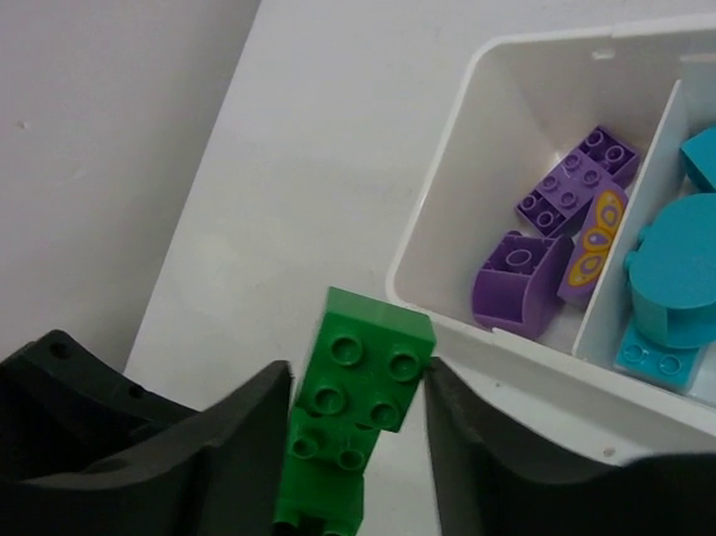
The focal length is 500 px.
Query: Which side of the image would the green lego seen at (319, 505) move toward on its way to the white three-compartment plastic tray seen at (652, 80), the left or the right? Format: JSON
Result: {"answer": "right"}
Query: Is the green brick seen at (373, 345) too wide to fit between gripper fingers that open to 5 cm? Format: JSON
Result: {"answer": false}
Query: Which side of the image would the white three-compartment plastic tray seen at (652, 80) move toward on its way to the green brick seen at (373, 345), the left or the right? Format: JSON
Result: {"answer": "left"}
